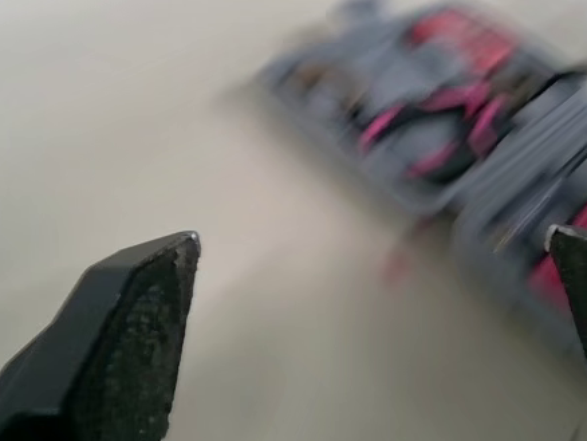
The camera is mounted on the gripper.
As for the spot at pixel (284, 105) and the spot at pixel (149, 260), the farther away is the spot at pixel (284, 105).
